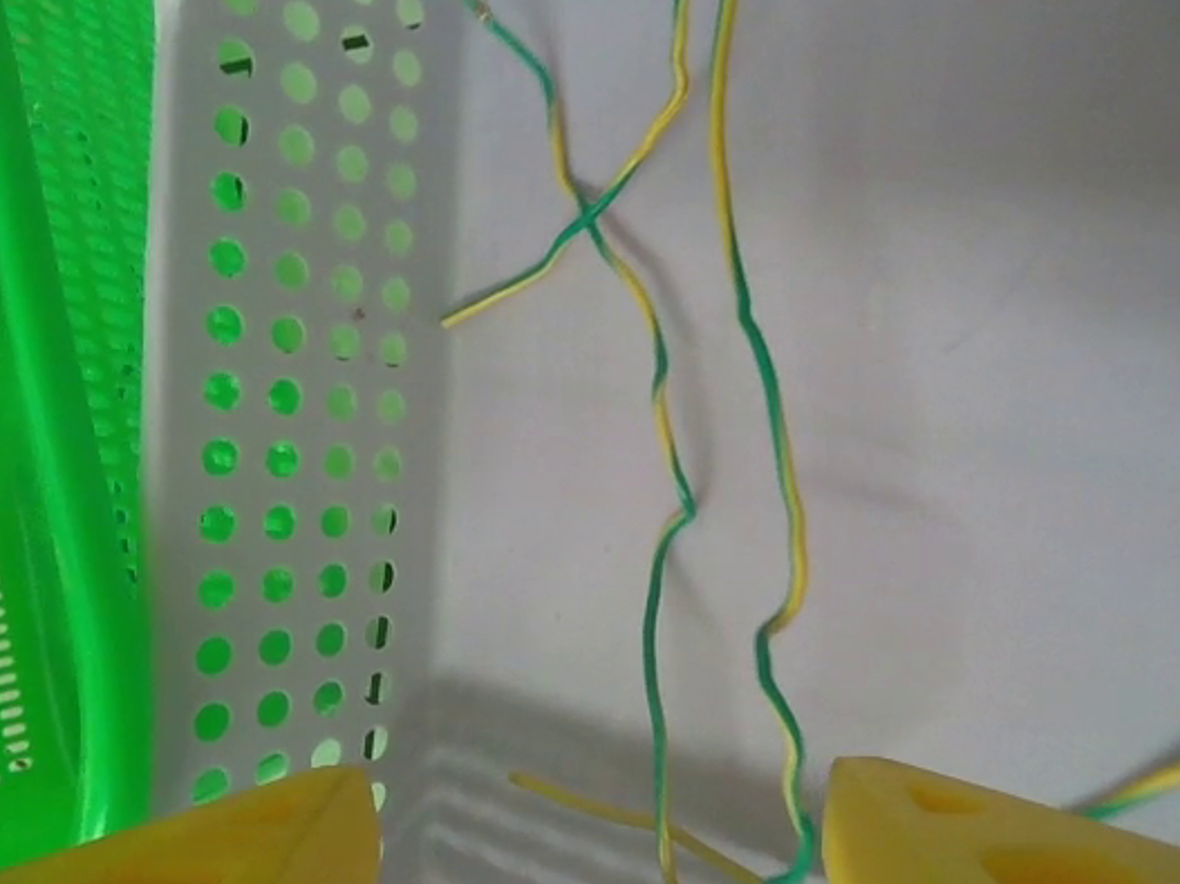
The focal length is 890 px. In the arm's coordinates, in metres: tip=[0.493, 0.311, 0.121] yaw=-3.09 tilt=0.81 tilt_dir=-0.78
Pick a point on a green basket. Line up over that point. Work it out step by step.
Green basket: at (10, 70)
Where the gripper would land: (893, 692)
Error right in the picture ≈ -0.164 m
Error up in the picture ≈ 0.145 m
Picture right, in the arm's axes = (cos(yaw), sin(yaw)) = (cos(-3.09), sin(-3.09)) = (-0.999, -0.052)
Picture up, in the arm's axes = (-sin(yaw), cos(yaw)) = (0.052, -0.999)
Move = error right · picture right + error up · picture up = -0.164 · (-0.999, -0.052) + 0.145 · (0.052, -0.999) = (0.171, -0.136) m
New position = tip + move = (0.493, 0.311) + (0.171, -0.136) = (0.664, 0.175) m
Length of the move = √(0.171² + (-0.136)²) = 0.218 m
Lined up before moving (within 0.02 m)? 0.218 ≥ 0.02, so no
